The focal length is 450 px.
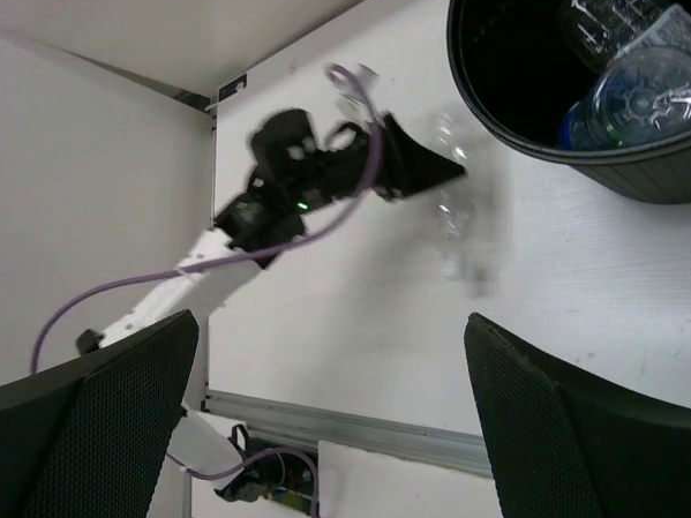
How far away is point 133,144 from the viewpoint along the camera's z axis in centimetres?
99.5

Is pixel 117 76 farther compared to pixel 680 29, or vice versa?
pixel 117 76

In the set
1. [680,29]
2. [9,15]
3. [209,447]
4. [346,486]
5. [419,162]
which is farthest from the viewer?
[9,15]

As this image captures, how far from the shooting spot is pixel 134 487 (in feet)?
0.348

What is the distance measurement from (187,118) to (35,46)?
1.061 ft

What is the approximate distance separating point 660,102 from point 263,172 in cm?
36.2

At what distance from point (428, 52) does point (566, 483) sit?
70.8 cm

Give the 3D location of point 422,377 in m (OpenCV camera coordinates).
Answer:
(0.109, 0.168, 0.635)

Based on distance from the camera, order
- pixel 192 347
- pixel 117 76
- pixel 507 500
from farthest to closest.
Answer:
pixel 117 76, pixel 192 347, pixel 507 500

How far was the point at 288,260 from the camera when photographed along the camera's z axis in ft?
2.795

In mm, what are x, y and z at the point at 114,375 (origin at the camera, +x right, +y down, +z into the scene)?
(-50, 25, 97)

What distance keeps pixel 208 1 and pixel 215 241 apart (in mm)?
529

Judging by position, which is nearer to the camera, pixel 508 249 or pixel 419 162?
pixel 419 162

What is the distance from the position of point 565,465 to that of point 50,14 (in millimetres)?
1029

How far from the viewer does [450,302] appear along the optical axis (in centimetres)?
61.8

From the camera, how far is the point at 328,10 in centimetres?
82.3

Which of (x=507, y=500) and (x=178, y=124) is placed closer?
(x=507, y=500)

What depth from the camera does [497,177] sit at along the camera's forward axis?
0.591 m

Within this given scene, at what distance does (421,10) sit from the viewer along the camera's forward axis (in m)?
0.703

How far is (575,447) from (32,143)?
1024 millimetres

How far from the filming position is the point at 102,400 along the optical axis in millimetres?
93

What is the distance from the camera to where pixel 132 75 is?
1.007 m

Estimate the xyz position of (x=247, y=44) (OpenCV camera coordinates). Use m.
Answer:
(-0.199, -0.435, 0.919)
